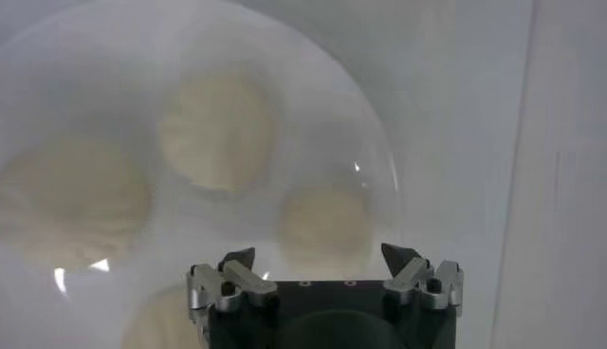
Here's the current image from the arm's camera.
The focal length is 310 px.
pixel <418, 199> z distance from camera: 303 mm
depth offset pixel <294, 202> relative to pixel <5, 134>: 75 mm
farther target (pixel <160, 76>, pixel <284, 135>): pixel <284, 135>
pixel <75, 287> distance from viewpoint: 204 mm
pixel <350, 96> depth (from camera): 244 mm
